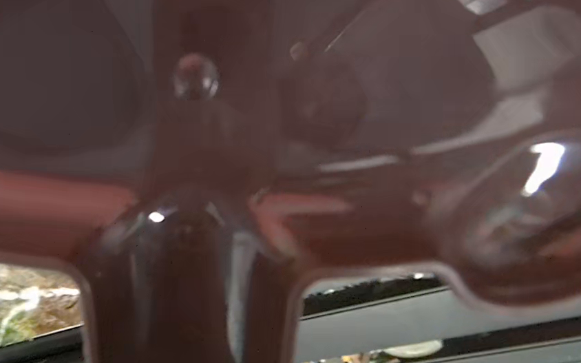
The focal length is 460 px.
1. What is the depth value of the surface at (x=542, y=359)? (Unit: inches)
About 6.9 inches
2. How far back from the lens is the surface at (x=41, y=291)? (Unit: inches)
About 7.0 inches
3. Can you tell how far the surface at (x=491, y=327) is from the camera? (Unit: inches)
About 6.8 inches
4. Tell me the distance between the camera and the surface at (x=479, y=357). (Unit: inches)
About 7.0 inches
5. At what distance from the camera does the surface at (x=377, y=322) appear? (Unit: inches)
About 6.9 inches
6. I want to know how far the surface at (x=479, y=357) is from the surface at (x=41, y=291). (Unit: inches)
About 6.8 inches
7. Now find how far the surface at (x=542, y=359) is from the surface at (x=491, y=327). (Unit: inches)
About 0.8 inches
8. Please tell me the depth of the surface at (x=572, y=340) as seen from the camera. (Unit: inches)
About 6.8 inches
